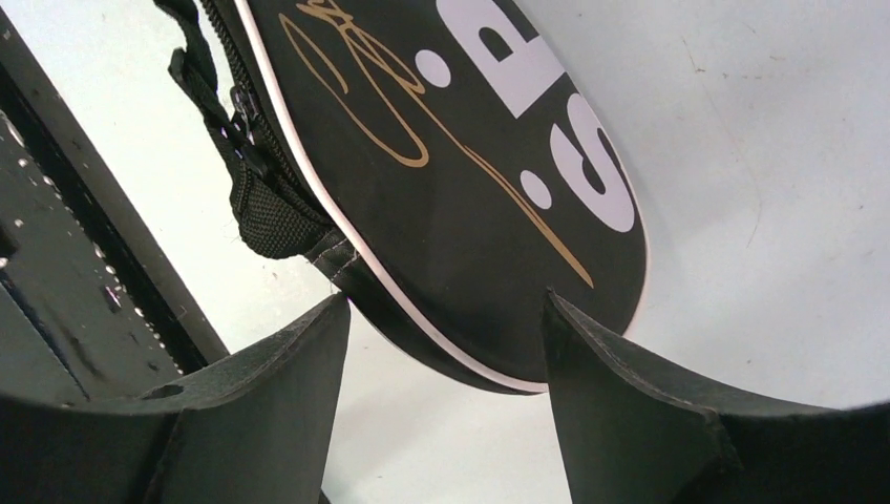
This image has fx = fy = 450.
- What's the spacing between the jaw tips and the bag located at column 412, row 142? Measure in meters. No need to be exact.
- 0.06 m
